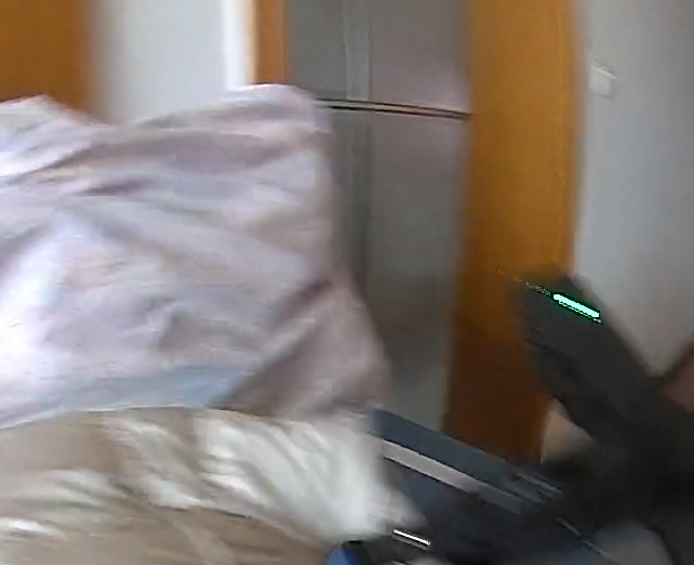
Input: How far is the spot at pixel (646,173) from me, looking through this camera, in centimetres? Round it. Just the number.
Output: 204
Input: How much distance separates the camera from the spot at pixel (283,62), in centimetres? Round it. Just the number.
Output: 77
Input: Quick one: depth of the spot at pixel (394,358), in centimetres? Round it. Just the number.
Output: 163
